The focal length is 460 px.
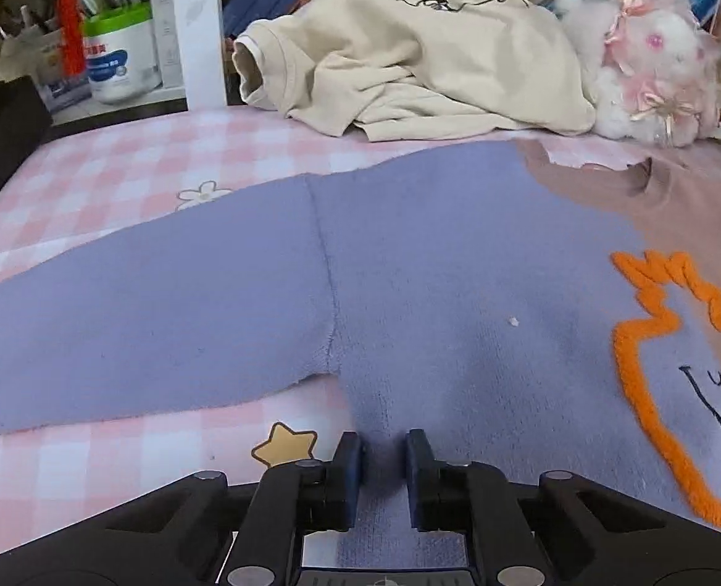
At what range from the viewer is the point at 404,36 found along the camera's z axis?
341mm

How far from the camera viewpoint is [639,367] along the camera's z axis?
0.175 meters

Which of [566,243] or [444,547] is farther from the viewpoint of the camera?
[566,243]

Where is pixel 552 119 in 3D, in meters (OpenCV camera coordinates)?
(0.170, -0.160, 0.370)

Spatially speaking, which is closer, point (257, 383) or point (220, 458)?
point (220, 458)

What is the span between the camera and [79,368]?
0.187 metres

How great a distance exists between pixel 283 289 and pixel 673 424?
185 mm

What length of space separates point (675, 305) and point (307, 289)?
0.628 feet

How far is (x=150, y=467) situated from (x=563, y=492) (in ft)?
0.489

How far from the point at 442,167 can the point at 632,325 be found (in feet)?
0.505

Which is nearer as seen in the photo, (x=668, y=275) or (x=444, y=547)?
(x=444, y=547)

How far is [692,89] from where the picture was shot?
0.355 m

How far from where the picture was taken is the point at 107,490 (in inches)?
5.85

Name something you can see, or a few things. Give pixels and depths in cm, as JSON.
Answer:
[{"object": "white tub", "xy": [118, 57], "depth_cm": 38.7}, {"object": "bed", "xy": [97, 165], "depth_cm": 32.6}, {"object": "sweater", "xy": [479, 289], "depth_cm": 20.4}]

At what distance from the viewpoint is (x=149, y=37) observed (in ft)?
1.287

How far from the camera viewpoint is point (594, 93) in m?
0.371

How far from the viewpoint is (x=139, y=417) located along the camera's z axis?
17.3cm

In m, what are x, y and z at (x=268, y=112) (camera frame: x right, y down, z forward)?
(-0.082, -0.160, 0.382)
